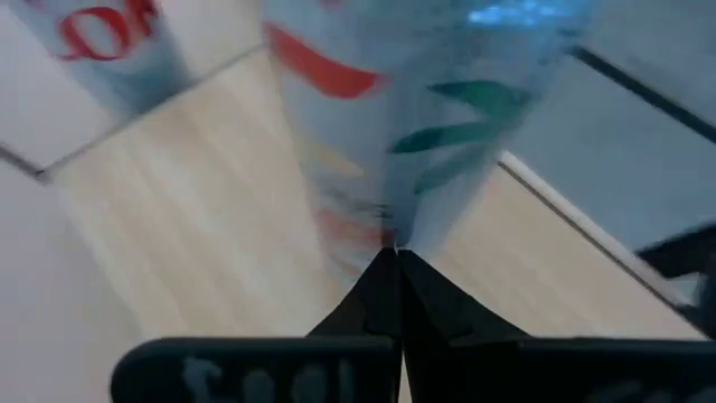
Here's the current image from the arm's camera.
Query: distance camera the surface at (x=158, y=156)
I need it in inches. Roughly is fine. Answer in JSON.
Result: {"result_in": 8}
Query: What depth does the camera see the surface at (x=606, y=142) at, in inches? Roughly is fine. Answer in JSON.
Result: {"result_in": 42}
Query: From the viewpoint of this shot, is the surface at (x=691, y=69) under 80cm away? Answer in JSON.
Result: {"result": false}
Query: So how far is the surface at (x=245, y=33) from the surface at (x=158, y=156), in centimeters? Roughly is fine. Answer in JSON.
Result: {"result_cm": 15}
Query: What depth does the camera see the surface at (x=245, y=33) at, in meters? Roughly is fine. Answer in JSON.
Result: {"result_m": 0.30}
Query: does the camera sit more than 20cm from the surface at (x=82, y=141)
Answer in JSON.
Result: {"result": true}
